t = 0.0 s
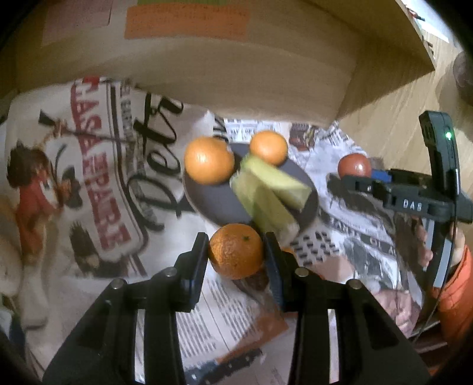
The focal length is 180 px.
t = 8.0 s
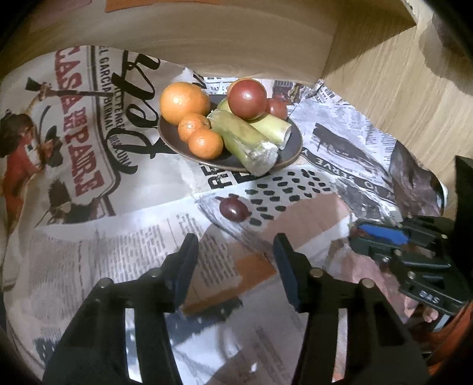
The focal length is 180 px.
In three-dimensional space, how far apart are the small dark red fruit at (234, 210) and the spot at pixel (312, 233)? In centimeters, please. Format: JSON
{"answer_cm": 7.6}
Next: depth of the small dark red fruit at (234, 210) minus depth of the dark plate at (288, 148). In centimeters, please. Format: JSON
{"answer_cm": -7.0}
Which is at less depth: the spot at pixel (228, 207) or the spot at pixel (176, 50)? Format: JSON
{"answer": "spot at pixel (228, 207)"}
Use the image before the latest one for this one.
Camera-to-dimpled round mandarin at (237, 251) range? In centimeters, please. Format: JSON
{"answer_cm": 10.0}
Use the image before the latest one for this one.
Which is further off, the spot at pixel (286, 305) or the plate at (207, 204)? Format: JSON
{"answer": "plate at (207, 204)"}
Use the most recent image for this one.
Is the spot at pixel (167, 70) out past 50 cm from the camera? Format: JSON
{"answer": false}
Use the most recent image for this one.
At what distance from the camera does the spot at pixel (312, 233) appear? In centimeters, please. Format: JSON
{"answer_cm": 15.5}
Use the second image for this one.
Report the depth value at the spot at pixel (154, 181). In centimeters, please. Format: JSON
{"answer_cm": 17.2}
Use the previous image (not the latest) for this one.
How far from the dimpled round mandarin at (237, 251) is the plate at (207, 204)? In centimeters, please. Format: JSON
{"answer_cm": 12.1}
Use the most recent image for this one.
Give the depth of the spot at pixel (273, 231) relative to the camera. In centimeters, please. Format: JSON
{"answer_cm": 15.3}
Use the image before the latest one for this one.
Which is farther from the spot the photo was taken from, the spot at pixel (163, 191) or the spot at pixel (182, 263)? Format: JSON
{"answer": "spot at pixel (163, 191)"}
